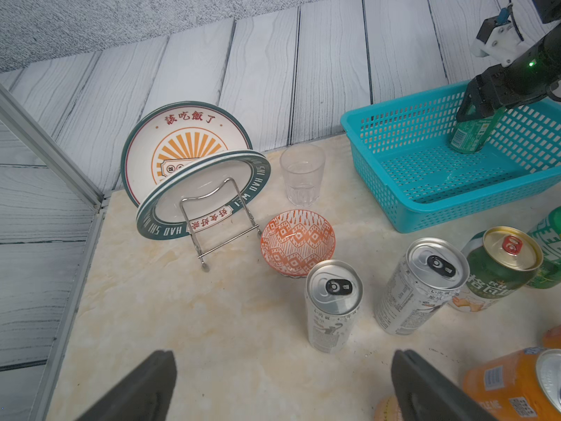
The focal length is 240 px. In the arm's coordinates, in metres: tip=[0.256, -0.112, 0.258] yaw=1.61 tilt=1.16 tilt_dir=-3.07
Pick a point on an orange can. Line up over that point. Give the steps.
Orange can: at (540, 383)
Where the gripper would land: (294, 405)
Error right in the image ≈ 0.200 m
Error up in the image ≈ 0.005 m
Image right, in the arm's axes = (cos(yaw), sin(yaw)) = (cos(1.61), sin(1.61)) = (-0.039, 0.999)
Image up, in the arm's axes = (-sin(yaw), cos(yaw)) = (-0.999, -0.039)
Move = error right × image right + error up × image up = 0.200 × (-0.039, 0.999) + 0.005 × (-0.999, -0.039) = (-0.013, 0.200) m
Target = tip + move = (0.256, -0.112) + (-0.013, 0.200) = (0.243, 0.088) m
Distance to move = √((-0.013)² + 0.200²) = 0.200 m
Already lined up (within 0.02 m)? 0.200 ≥ 0.02, so no
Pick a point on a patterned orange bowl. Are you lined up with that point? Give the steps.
Patterned orange bowl: at (297, 237)
Where the gripper would land: (294, 405)
Error right in the image ≈ 0.018 m
Error up in the image ≈ 0.218 m
Image right, in the arm's axes = (cos(yaw), sin(yaw)) = (cos(1.61), sin(1.61)) = (-0.039, 0.999)
Image up, in the arm's axes = (-sin(yaw), cos(yaw)) = (-0.999, -0.039)
Move = error right × image right + error up × image up = 0.018 × (-0.039, 0.999) + 0.218 × (-0.999, -0.039) = (-0.218, 0.009) m
Target = tip + move = (0.256, -0.112) + (-0.218, 0.009) = (0.038, -0.103) m
Distance to move = √((-0.218)² + 0.009²) = 0.218 m
Lined up (within 0.02 m)? 0.218 ≥ 0.02, so no
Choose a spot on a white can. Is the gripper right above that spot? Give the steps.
White can: at (430, 275)
Where the gripper would land: (294, 405)
Error right in the image ≈ 0.134 m
Error up in the image ≈ 0.083 m
Image right, in the arm's axes = (cos(yaw), sin(yaw)) = (cos(1.61), sin(1.61)) = (-0.039, 0.999)
Image up, in the arm's axes = (-sin(yaw), cos(yaw)) = (-0.999, -0.039)
Move = error right × image right + error up × image up = 0.134 × (-0.039, 0.999) + 0.083 × (-0.999, -0.039) = (-0.088, 0.131) m
Target = tip + move = (0.256, -0.112) + (-0.088, 0.131) = (0.168, 0.019) m
Distance to move = √((-0.088)² + 0.131²) = 0.158 m
Lined up (within 0.02 m)? 0.158 ≥ 0.02, so no
